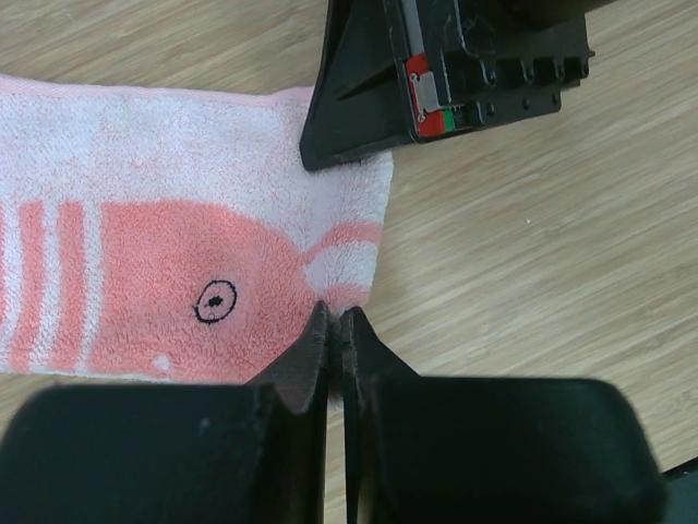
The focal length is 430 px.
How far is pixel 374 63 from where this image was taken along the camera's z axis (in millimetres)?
144

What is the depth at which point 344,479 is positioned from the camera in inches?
8.36

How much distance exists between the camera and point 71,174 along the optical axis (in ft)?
0.619

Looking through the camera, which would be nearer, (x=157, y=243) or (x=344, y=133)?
(x=344, y=133)

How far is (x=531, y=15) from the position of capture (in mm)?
108

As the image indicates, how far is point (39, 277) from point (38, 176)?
0.045 meters

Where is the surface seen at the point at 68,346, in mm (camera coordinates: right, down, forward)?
(-122, 35, 183)

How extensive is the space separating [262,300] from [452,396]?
0.506 ft

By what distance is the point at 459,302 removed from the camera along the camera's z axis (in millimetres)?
209

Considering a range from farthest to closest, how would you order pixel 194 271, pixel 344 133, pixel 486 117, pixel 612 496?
pixel 194 271 → pixel 344 133 → pixel 486 117 → pixel 612 496

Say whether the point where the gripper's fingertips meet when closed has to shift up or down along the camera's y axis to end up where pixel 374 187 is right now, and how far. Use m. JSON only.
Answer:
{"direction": "up", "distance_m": 0.051}

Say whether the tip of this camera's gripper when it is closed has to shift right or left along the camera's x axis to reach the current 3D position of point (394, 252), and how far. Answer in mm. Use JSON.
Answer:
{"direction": "right", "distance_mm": 25}

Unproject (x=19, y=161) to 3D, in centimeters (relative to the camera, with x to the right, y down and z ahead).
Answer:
(-14.7, -4.6, 18.7)

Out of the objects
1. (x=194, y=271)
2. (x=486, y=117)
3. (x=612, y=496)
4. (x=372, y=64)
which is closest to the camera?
(x=612, y=496)

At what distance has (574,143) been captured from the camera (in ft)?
0.678

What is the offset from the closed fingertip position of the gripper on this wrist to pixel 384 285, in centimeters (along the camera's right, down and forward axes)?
(2.0, -0.8, 5.9)

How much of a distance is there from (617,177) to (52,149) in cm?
26.5

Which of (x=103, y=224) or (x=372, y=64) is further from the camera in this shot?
(x=103, y=224)

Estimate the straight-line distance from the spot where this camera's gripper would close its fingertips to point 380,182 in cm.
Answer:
6.4

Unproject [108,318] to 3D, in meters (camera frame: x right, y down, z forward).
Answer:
(-0.105, 0.023, 0.184)

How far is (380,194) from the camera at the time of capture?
18.0 cm

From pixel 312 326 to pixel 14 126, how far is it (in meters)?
0.173

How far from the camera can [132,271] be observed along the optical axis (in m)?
0.187

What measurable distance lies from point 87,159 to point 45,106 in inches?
1.25

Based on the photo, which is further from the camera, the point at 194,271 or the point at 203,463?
the point at 194,271

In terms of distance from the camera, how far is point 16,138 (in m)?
0.188

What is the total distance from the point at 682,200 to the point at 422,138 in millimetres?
172
